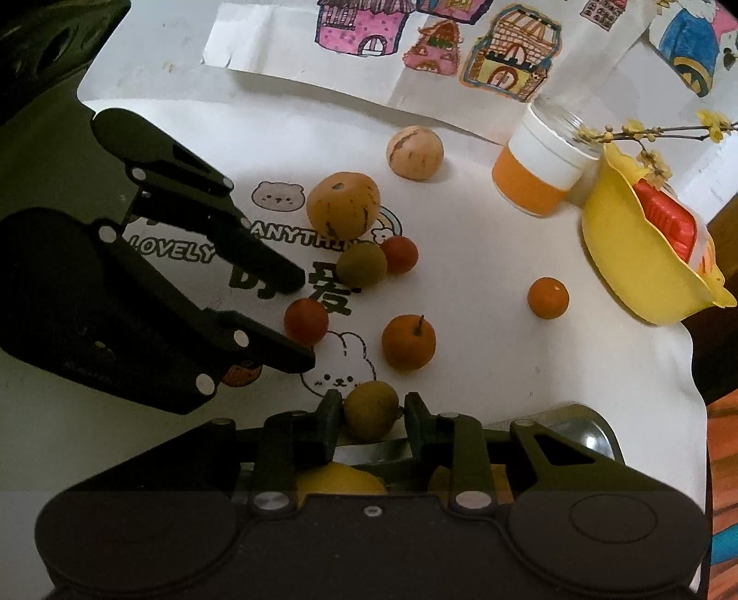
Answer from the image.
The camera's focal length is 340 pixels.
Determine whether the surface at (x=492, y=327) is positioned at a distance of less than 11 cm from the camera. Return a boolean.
false

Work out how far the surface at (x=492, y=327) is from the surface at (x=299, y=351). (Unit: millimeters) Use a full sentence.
Taking depth into account, the surface at (x=492, y=327) and the surface at (x=299, y=351) are 137 mm apart.

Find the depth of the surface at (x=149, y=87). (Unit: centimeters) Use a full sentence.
From the viewpoint of this photo, the surface at (x=149, y=87) is 24.7 cm away.

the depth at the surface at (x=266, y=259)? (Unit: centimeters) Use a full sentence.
Relative to the camera, the surface at (x=266, y=259) sits at a depth of 16.5 cm.

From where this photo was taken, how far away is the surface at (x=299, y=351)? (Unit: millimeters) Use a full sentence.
The distance between the lens and the surface at (x=299, y=351) is 146 mm.

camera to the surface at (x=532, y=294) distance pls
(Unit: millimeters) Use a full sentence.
Measured from the camera, the surface at (x=532, y=294) is 239 mm away.

